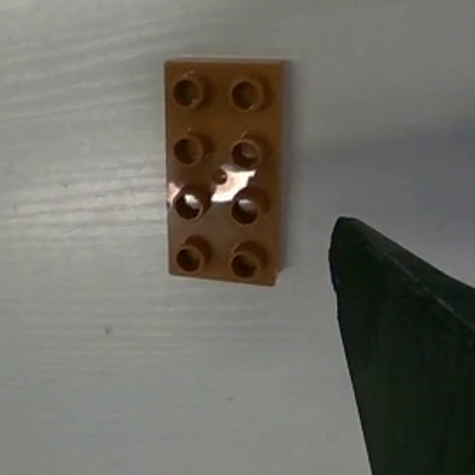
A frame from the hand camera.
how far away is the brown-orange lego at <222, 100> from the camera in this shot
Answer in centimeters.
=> around 18.6 centimeters
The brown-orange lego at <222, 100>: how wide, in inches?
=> around 1.3 inches
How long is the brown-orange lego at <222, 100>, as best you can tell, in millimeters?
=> around 63 millimeters
